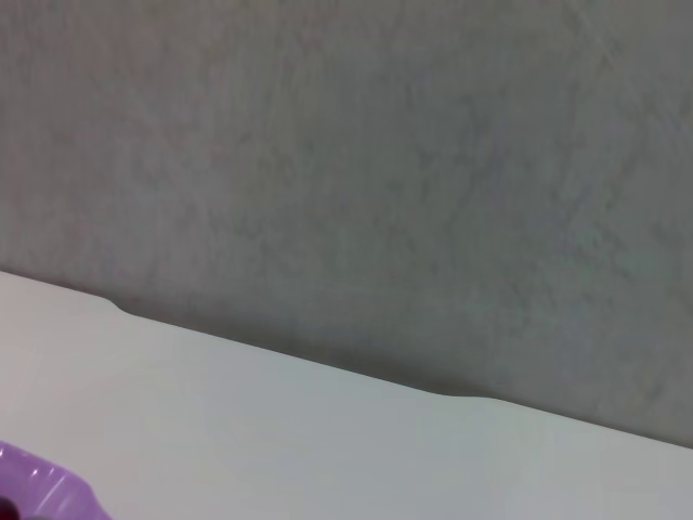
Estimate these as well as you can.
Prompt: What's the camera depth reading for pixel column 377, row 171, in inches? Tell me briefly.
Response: Somewhere near 22.1 inches.

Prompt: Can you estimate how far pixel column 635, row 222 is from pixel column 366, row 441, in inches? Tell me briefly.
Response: Estimated: 10.3 inches.

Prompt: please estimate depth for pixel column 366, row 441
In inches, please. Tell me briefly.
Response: It's about 19.0 inches away.

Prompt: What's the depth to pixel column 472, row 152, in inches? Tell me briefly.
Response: Looks like 20.8 inches.

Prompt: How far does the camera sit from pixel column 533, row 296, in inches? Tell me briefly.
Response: Maybe 21.4 inches.

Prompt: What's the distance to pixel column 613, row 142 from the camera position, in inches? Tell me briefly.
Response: 19.5 inches from the camera.

